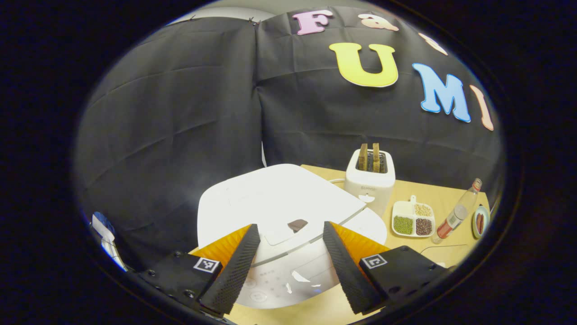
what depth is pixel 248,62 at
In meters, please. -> roughly 0.732 meters
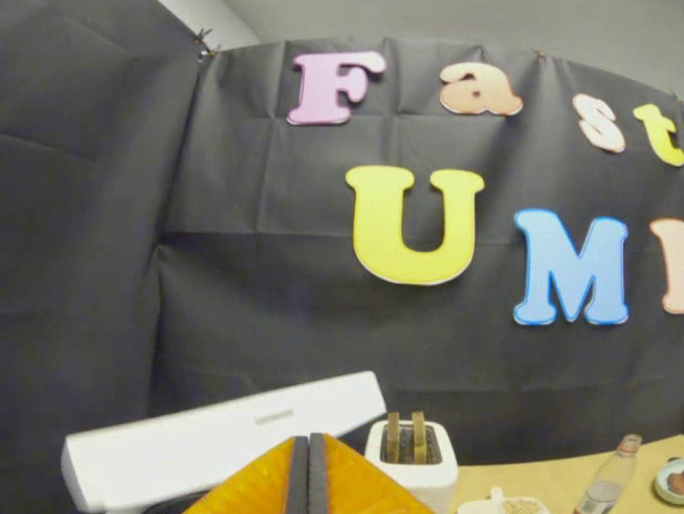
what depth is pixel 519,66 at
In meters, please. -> roughly 0.918 meters
